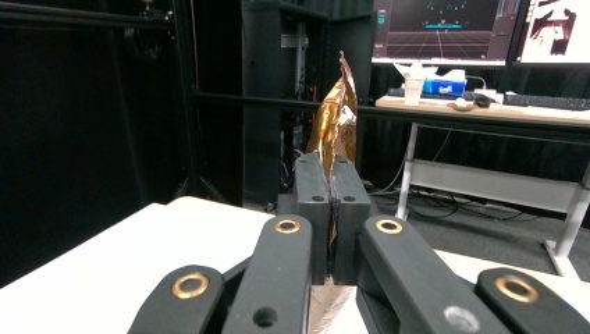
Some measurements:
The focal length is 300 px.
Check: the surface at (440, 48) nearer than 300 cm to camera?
yes
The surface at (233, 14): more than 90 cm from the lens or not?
yes
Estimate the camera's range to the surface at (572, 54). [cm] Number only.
120.3
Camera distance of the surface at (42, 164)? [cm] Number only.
102.6
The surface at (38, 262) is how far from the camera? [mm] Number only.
1073
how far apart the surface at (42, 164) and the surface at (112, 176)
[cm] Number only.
26.0
